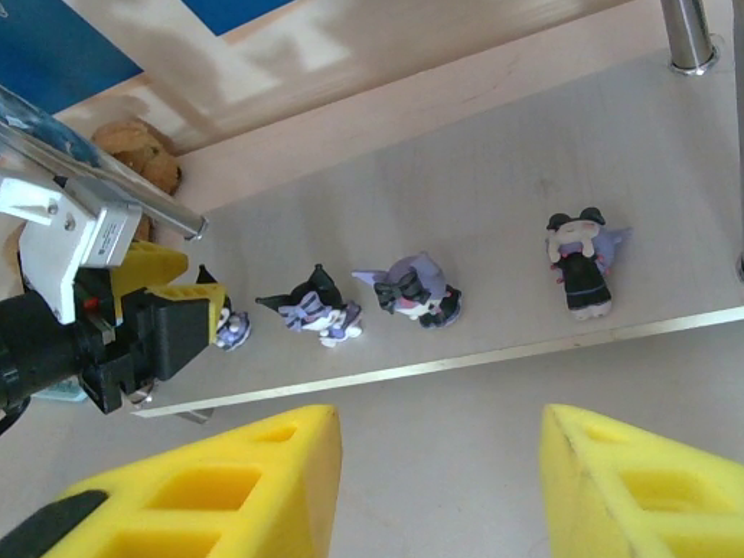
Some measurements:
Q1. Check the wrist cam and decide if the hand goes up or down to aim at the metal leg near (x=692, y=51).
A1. up

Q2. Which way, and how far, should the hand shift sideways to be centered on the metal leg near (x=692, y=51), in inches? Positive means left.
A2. -6.3

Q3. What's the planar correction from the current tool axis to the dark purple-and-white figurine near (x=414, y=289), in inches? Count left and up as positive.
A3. (0.5, -3.9)

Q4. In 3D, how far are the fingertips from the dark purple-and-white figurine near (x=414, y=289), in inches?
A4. 8.8

